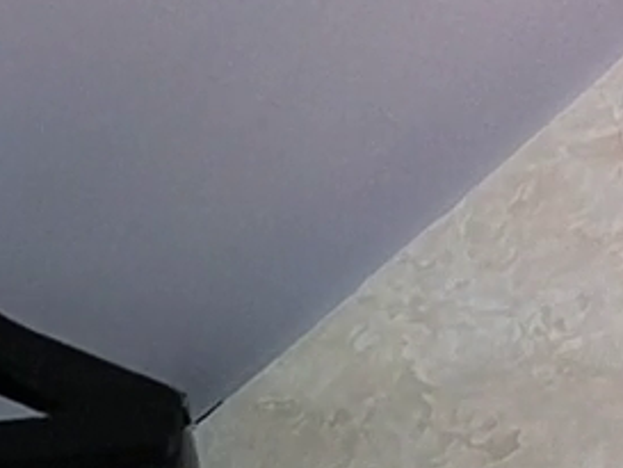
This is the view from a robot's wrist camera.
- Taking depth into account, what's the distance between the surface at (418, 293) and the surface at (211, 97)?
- Roughly 180mm.
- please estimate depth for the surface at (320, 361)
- Roughly 499mm.
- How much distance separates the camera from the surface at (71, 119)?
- Roughly 468mm.
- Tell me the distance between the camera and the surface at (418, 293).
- Roughly 487mm.
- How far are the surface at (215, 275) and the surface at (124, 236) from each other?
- Roughly 72mm.
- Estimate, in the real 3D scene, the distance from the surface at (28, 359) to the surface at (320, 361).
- Roughly 386mm.
